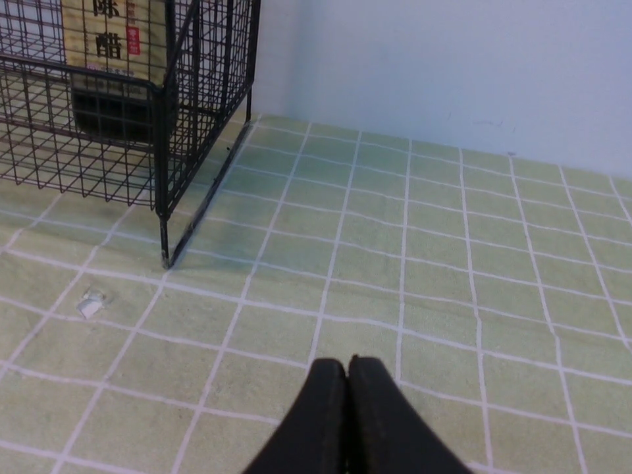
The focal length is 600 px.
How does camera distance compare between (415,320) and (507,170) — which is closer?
(415,320)

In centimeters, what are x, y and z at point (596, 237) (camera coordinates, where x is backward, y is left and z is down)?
(-50.5, -23.8, 0.1)

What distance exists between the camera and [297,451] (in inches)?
3.15

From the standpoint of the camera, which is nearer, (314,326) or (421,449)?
(421,449)

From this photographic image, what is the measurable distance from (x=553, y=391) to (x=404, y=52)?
1.110ft

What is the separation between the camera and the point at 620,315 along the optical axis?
1.383 ft

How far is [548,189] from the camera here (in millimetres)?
562

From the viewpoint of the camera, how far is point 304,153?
540 mm

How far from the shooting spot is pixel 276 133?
560mm

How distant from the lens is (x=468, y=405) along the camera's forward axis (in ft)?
1.08

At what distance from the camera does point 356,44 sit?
0.55 meters

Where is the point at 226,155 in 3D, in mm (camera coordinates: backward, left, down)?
(-515, 77, -70)

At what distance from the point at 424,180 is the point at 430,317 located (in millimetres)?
187

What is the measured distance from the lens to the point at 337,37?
0.55 metres

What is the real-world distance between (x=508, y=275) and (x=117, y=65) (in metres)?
0.31

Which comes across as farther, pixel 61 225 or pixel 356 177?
pixel 356 177

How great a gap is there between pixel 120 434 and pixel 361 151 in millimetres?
354
